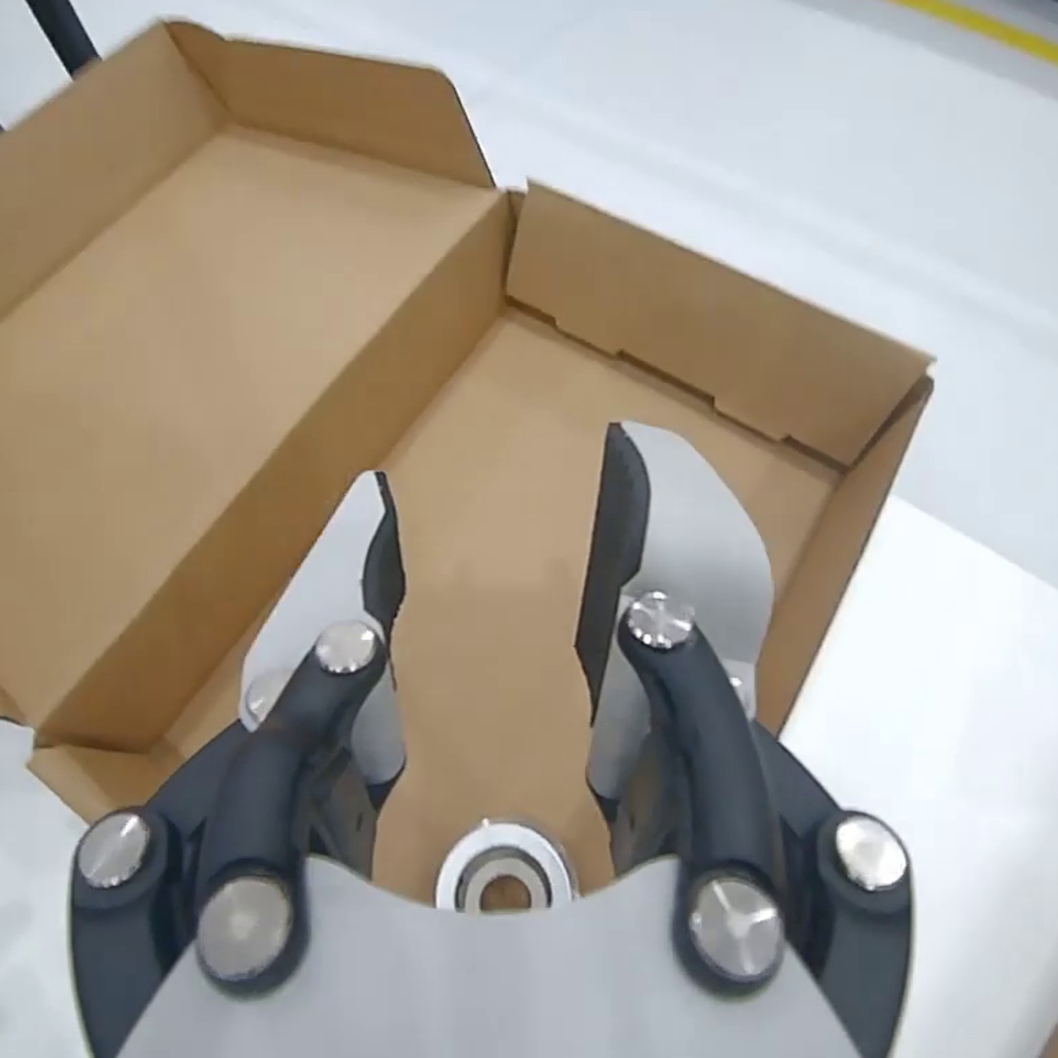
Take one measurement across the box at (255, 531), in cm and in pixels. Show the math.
True size ≈ 30.6 cm
Opposite edges: (91, 815), (478, 147)
Apparent size = √((478 − 91)² + (815 − 147)²) = 772 px
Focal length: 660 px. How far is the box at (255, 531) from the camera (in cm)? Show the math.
Depth = focal length × true size / apparent size = 660 × 30.6 / 772 = 26.2 cm
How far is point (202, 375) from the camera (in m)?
0.288
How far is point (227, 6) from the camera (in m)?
1.279
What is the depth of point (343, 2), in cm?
127.9
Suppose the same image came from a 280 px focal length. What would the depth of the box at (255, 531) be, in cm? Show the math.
Depth = focal length × true size / apparent size = 280 × 30.6 / 772 = 11.1 cm
